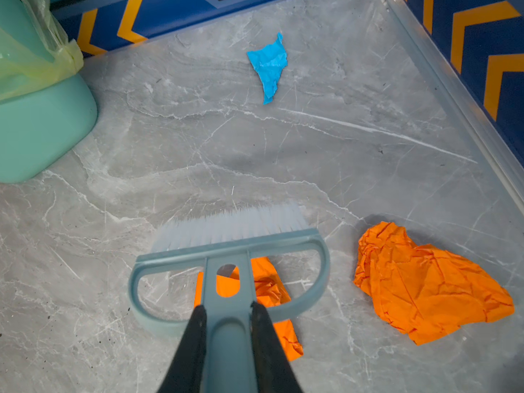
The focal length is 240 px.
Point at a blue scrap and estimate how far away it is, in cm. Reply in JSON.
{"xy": [270, 60], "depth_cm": 36.8}
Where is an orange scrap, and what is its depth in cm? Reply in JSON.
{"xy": [430, 291], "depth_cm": 22.0}
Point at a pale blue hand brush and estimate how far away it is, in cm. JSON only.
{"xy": [231, 237], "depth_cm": 12.5}
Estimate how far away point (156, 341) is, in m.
0.26
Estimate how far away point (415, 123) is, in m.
0.30
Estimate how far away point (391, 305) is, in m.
0.22
